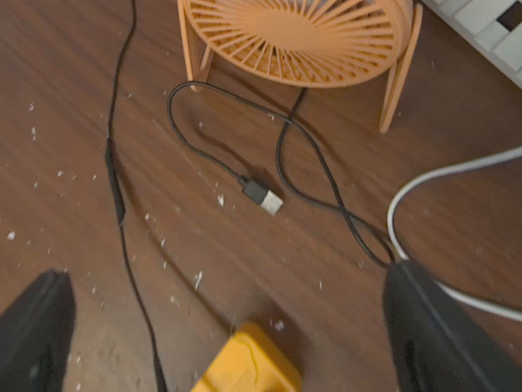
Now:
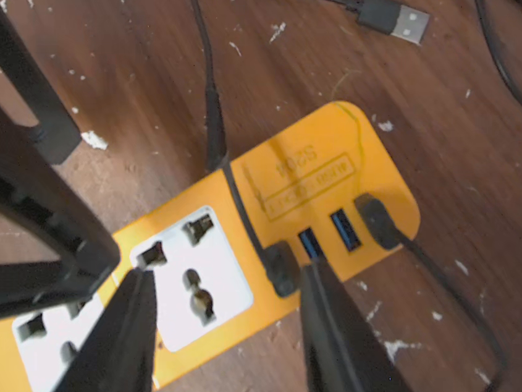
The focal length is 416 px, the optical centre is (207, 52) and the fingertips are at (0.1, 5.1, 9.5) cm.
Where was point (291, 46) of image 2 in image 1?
[209, 287]
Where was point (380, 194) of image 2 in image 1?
out of view
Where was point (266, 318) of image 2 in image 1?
out of view
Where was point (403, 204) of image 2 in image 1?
out of view
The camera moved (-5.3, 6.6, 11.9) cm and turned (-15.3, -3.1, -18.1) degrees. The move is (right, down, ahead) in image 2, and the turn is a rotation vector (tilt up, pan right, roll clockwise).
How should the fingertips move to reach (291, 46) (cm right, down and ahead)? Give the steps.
In image 1: (209, 287)
Lens distortion: small
With the camera's turn undone = (209, 287) rotated by (15.3, 3.1, 18.1) degrees = (181, 152)
Disparity in x = 181 - 291 = -110 px
Pixels from centre = 181 - 207 = -26 px
Depth = (focal length · move right - pixels from centre · move ahead) / disparity = (416 · (-5.3) - (-26) · 11.9) / (-110) = (-2204.8 - (-309.4)) / (-110) = -1895.4 / (-110) = 17.2 cm
Right of the camera = (x - centre x) · depth / focal length = (291 - 207) · 17.2 / 416 = 3.5 cm
Down from the camera = (y - centre y) · depth / focal length = (46 - 52) · 17.2 / 416 = -0.2 cm
From the fingertips = (right, down, depth) - fingertips = (3.5, -0.2, 17.2) - (0.1, 5.1, 9.5) = (3.4, -5.3, 7.7) cm
Between the fingers? no
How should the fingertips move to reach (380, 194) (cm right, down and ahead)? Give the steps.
In image 1: out of view, so can't triangulate
Depth ≈ 13.8 cm
Right of the camera ≈ 5.7 cm
Down from the camera ≈ 4.4 cm
From the fingertips = (right, down, depth) - fingertips = (5.7, 4.4, 13.8) - (0.1, 5.1, 9.5) = (5.6, -0.7, 4.3) cm
Between the fingers? no
